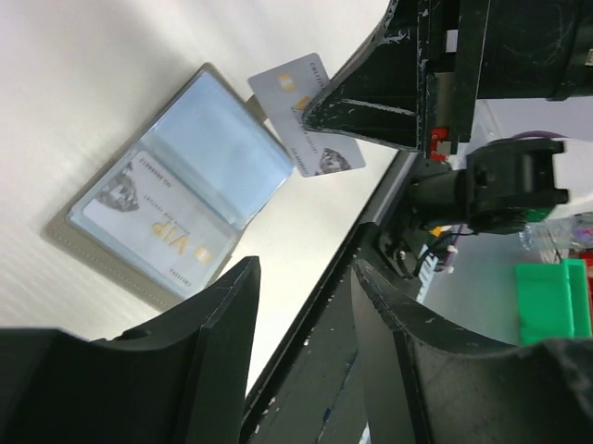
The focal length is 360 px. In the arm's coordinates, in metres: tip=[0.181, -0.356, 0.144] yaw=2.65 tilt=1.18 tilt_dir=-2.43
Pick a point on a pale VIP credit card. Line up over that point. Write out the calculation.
Pale VIP credit card: at (284, 88)
Going straight down, the gripper lands at: (184, 275)
Offset right in the picture ≈ 0.032 m
Offset up in the picture ≈ 0.117 m
Picture right, in the arm's axes = (cos(yaw), sin(yaw)) = (cos(2.65), sin(2.65)) = (-0.882, 0.472)
Picture up, in the arm's axes = (-sin(yaw), cos(yaw)) = (-0.472, -0.882)
Move = offset right × picture right + offset up × picture up = 0.032 × (-0.882, 0.472) + 0.117 × (-0.472, -0.882) = (-0.083, -0.088) m
Goal = tip + move = (0.181, -0.356) + (-0.083, -0.088) = (0.098, -0.444) m
Length of the move = √((-0.083)² + (-0.088)²) = 0.121 m
Lined up already (within 0.02 m)? 0.121 ≥ 0.02, so no
